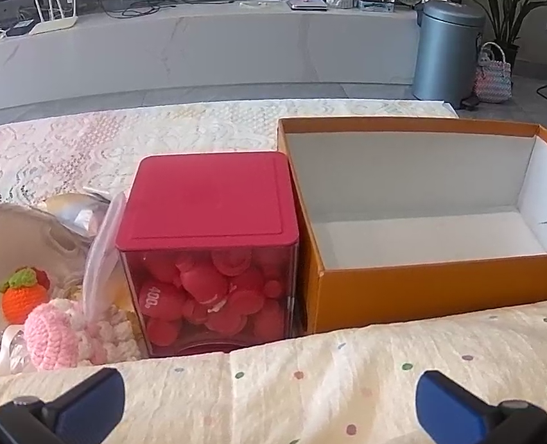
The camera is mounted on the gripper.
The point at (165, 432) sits 19.8 centimetres from the camera.
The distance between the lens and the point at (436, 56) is 168.8 centimetres.
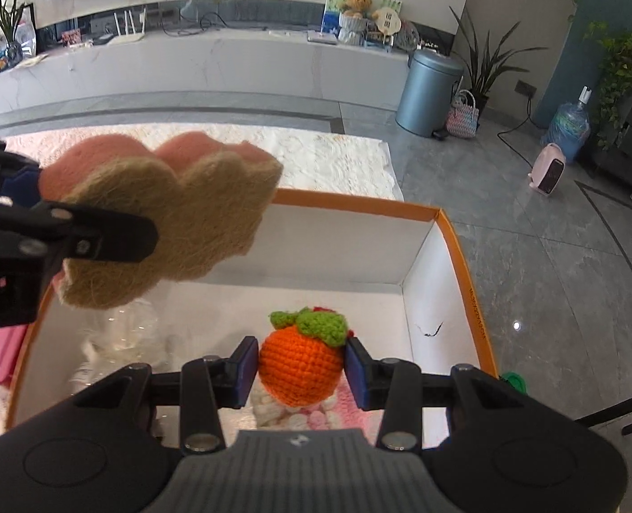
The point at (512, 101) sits 177.3 centimetres from the camera.
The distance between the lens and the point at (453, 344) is 22.5 centimetres.
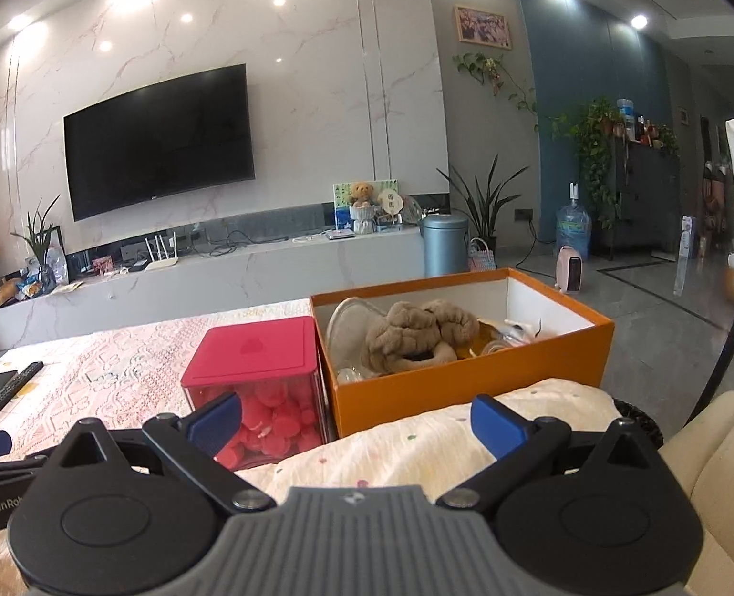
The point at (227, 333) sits 34.0 centimetres from the camera.
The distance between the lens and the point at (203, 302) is 181.0 centimetres.
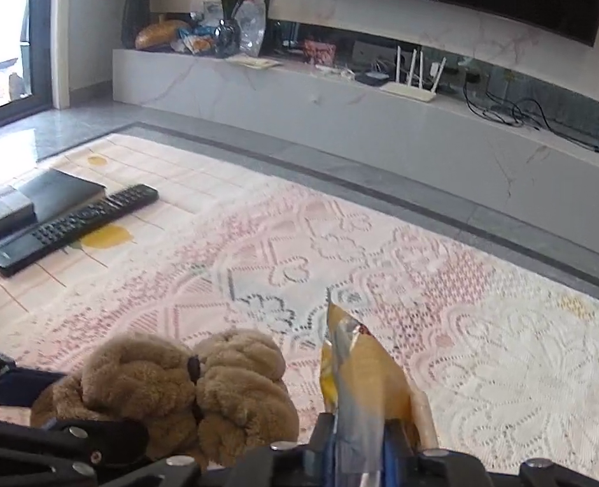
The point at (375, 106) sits 171.3 centimetres from the camera.
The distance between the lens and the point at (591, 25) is 129.6 centimetres.
